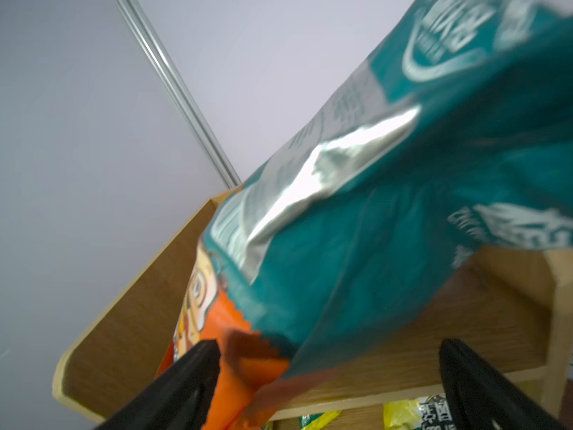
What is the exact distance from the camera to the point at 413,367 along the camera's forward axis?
0.468 feet

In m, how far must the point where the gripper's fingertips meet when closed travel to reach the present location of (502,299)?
0.143

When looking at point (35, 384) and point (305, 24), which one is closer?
point (305, 24)

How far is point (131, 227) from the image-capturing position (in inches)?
20.87

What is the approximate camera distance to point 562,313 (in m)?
0.094

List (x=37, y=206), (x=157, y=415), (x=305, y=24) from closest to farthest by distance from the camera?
(x=157, y=415)
(x=305, y=24)
(x=37, y=206)

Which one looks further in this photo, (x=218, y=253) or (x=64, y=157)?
(x=64, y=157)

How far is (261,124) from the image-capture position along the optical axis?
51.2cm

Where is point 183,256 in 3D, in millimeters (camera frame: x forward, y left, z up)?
(307, 122, -47)

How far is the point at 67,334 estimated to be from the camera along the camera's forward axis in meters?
0.484

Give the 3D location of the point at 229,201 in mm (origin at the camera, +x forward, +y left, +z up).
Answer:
(107, 23, 5)

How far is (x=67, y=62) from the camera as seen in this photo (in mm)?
453

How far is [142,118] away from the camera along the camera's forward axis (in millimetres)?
536

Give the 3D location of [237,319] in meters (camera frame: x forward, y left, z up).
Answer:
(0.092, 0.017, -0.036)

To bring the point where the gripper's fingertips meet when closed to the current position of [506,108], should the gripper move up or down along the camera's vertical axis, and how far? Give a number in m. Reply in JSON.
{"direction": "up", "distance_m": 0.074}

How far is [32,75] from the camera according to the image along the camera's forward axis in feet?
1.390

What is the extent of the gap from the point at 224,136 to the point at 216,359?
55.8cm

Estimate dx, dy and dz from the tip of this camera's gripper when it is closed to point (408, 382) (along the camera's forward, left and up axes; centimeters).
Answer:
(4.4, -6.2, -4.4)

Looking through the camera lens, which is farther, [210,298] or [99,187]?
[99,187]

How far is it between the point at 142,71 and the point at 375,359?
63.0 centimetres

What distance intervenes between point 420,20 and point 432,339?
16.6 centimetres

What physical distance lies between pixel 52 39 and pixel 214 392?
0.587m

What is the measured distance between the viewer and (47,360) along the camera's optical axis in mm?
474

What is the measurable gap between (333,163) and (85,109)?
56.7 cm

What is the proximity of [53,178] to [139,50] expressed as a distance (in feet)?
0.919

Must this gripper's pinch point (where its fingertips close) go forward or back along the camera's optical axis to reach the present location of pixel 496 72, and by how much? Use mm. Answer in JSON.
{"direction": "back", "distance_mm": 50}

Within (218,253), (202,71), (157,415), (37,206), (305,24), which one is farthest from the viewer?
(202,71)
